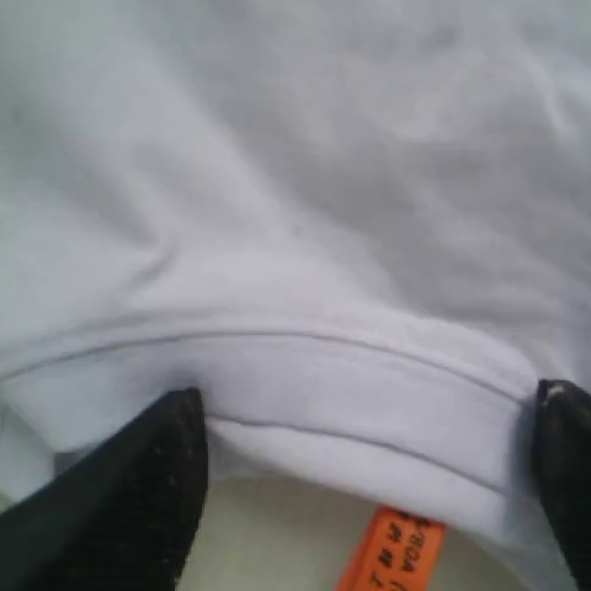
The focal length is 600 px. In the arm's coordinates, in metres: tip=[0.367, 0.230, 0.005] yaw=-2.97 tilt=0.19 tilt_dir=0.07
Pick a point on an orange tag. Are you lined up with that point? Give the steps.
Orange tag: pixel (393, 555)
Where the gripper would land: (368, 429)
Gap right in the picture ≈ 0.007 m
Gap up in the picture ≈ -0.027 m
Picture right, in the arm's axes = (cos(yaw), sin(yaw)) = (cos(-2.97), sin(-2.97)) = (-0.985, -0.171)
Picture up, in the arm's axes = (-sin(yaw), cos(yaw)) = (0.171, -0.985)
Move = gap right · picture right + gap up · picture up = 0.007 · (-0.985, -0.171) + (-0.027) · (0.171, -0.985) = (-0.012, 0.025) m
New position = tip + move = (0.367, 0.230) + (-0.012, 0.025) = (0.355, 0.255) m
Distance to move = √((-0.012)² + 0.025²) = 0.028 m
Lined up (within 0.02 m)? 0.028 ≥ 0.02, so no
